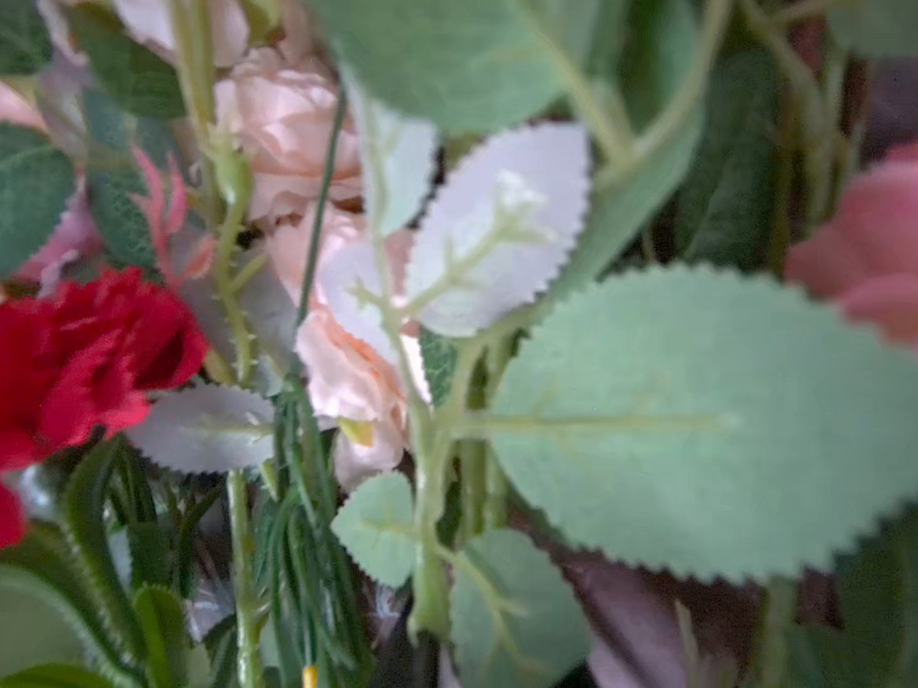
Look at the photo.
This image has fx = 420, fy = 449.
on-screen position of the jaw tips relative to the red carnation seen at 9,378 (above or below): Below.
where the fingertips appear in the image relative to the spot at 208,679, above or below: Above.
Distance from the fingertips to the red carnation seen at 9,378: 3.7 inches.
